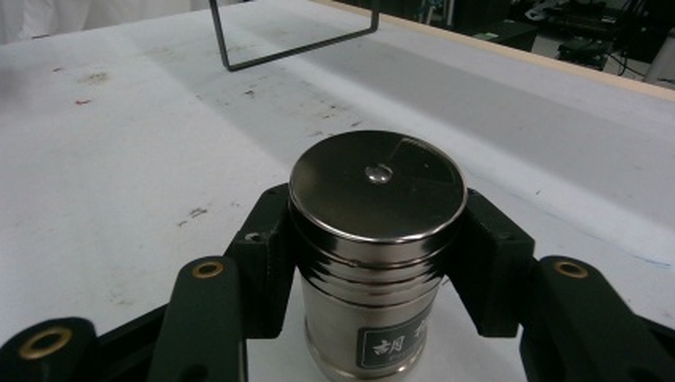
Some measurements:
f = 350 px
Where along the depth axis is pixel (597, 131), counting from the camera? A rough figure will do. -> 242 mm.
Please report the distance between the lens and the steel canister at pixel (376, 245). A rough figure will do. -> 59 mm.
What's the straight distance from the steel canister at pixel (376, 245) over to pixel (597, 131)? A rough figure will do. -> 260 mm.
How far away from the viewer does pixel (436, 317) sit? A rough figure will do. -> 137 mm.
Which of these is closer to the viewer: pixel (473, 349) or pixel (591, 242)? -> Pixel (473, 349).
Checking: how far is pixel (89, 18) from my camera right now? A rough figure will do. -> 1391 mm.
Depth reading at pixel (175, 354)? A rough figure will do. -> 46 mm.
